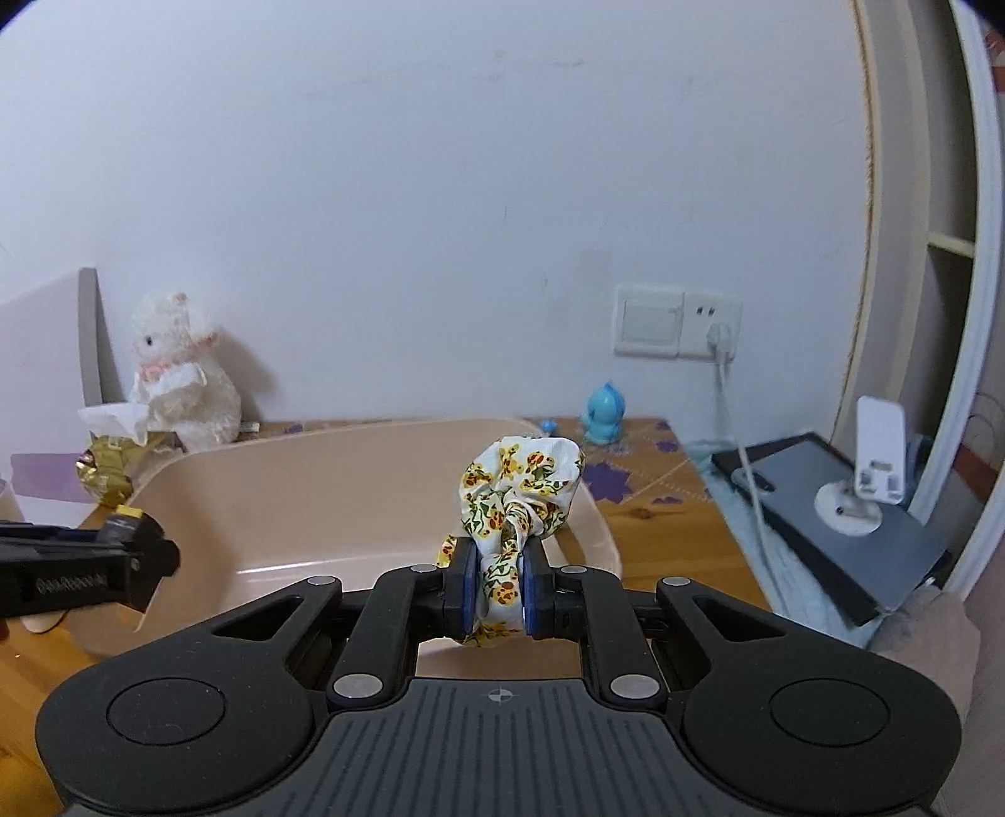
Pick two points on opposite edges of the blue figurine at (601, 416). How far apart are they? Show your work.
True size ≈ 7.1 cm
Endpoints: (597, 444), (608, 382)
Size in pixels = sqrt((608 - 597)^2 + (444 - 382)^2) = 63 px
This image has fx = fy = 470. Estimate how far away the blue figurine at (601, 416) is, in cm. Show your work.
Depth = focal length * true size / size in pixels = 470 * 7.1 / 63 = 53.0 cm
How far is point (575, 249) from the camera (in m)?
0.50
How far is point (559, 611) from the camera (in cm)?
9.3
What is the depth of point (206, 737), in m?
0.04
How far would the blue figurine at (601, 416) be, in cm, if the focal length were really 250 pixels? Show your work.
Depth = focal length * true size / size in pixels = 250 * 7.1 / 63 = 28.2 cm
